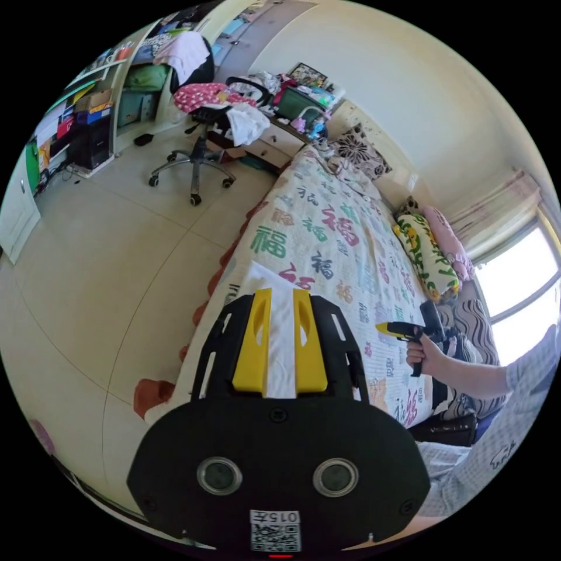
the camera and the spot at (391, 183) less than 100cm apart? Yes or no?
No
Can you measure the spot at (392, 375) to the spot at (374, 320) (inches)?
Around 10.5in, point to point.
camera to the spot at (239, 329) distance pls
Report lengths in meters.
About 0.085m.
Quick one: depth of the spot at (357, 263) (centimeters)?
It's roughly 69.0cm from the lens.
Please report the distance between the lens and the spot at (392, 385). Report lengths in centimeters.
Roughly 53.2cm.
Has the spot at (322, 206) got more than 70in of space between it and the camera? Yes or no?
No
